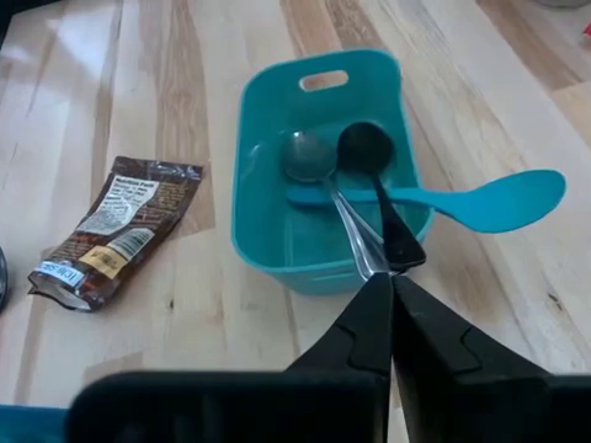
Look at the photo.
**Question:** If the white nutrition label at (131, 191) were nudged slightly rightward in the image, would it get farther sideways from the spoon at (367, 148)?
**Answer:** no

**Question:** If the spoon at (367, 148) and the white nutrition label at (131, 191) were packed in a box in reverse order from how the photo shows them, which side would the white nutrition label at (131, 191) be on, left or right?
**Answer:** right

